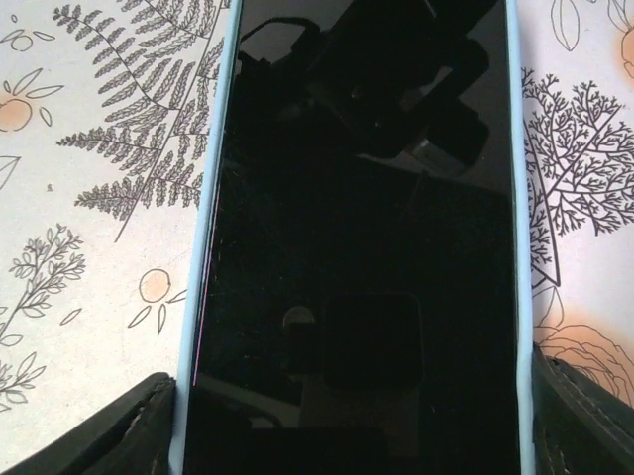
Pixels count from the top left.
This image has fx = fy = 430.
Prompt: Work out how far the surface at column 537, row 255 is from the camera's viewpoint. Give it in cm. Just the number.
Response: 10.5

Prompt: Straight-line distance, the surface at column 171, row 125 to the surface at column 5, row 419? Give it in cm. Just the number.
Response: 8.3

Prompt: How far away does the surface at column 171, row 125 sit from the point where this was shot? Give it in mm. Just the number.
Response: 122

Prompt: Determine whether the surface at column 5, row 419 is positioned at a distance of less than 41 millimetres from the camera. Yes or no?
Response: no

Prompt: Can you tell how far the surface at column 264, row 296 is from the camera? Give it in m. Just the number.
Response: 0.101

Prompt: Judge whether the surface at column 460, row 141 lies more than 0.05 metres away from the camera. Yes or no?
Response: yes

